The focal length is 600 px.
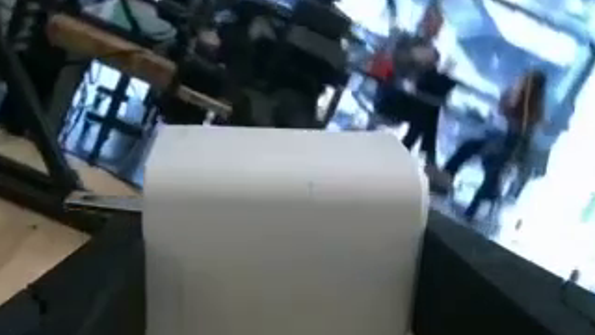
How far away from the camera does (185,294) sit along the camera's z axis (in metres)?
0.097

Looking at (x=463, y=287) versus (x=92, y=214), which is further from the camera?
(x=92, y=214)

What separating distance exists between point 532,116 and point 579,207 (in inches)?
25.27

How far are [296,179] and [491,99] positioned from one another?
13.010 ft

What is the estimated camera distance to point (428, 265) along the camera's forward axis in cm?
9.5

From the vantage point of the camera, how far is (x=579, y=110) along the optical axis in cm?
387.3

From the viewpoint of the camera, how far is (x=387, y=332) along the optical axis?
10.3cm

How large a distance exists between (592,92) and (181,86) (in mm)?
3857

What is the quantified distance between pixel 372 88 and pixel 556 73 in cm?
110.1

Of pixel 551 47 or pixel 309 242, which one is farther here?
pixel 551 47

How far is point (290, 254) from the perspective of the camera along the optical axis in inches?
3.81

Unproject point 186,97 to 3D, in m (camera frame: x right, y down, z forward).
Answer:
(-0.092, -0.058, 0.491)

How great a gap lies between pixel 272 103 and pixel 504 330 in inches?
16.69

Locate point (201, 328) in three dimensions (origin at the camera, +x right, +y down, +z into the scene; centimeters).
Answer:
(-1.6, 2.6, 10.0)

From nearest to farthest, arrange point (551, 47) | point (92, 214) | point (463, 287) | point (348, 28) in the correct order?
1. point (463, 287)
2. point (348, 28)
3. point (92, 214)
4. point (551, 47)

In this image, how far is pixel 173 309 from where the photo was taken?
98mm

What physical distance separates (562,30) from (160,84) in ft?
9.696

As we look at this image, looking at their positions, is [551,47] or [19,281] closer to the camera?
[19,281]

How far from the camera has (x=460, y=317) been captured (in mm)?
87

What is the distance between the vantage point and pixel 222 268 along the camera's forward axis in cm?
9.6

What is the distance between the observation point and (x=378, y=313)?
10.2 centimetres

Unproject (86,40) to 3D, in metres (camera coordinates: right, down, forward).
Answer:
(-0.580, -0.349, 1.589)

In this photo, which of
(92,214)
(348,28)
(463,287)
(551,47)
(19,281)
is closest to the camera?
(463,287)
